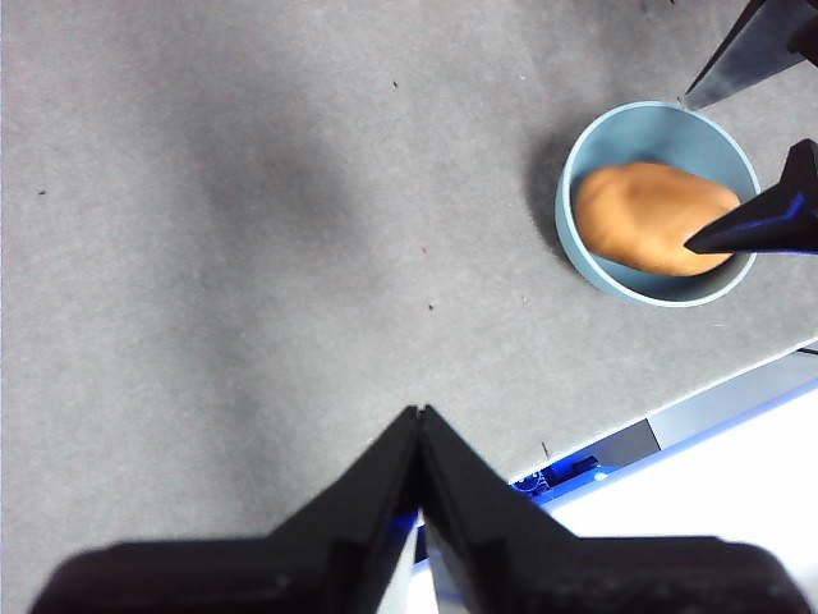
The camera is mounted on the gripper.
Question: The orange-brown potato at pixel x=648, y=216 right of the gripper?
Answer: yes

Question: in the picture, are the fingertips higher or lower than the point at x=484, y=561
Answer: higher

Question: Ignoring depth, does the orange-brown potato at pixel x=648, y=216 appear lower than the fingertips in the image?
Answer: no

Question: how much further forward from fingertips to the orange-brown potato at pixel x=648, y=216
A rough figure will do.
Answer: 22 cm

